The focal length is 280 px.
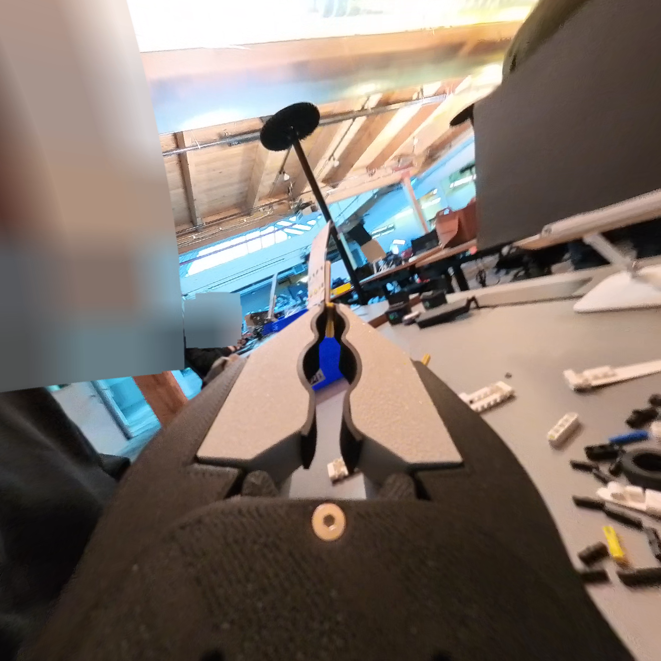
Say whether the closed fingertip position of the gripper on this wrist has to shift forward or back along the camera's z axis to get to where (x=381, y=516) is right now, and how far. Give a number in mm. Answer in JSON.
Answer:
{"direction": "back", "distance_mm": 102}

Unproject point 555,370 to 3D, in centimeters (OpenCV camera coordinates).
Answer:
(26.7, 4.8, 33.0)

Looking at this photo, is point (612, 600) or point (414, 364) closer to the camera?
point (414, 364)

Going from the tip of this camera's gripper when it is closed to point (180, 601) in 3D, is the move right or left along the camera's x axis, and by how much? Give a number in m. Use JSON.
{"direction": "left", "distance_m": 0.022}

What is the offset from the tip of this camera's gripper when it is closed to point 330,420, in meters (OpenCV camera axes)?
(0.000, 0.166, 0.315)

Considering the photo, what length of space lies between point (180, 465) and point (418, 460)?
54 millimetres

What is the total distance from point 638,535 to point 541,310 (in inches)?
17.34

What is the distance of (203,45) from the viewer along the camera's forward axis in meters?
1.888

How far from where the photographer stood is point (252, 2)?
1.730 meters

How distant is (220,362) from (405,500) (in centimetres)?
20.7

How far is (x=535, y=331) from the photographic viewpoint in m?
0.445

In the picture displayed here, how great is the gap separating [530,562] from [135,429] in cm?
565.4

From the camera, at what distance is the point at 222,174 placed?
4769mm

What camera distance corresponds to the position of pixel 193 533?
1.90 inches

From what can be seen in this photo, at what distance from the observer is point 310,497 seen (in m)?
0.310

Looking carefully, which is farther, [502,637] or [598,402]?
[598,402]

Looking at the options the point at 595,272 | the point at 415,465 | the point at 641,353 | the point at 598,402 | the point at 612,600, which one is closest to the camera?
the point at 415,465

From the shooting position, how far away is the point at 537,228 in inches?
17.24

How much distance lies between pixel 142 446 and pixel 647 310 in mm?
4742

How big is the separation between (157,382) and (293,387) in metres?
1.987

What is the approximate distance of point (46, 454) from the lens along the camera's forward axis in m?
0.263

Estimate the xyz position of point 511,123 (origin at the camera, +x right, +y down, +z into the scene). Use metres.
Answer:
(0.309, -0.353, 0.473)

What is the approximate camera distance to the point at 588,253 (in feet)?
4.368

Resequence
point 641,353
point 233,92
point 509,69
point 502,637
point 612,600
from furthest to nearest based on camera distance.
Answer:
point 233,92
point 509,69
point 641,353
point 612,600
point 502,637

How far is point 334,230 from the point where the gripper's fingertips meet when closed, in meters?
1.792

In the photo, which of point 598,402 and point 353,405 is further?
point 598,402

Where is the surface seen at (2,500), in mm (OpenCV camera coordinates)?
(-250, 130, 212)
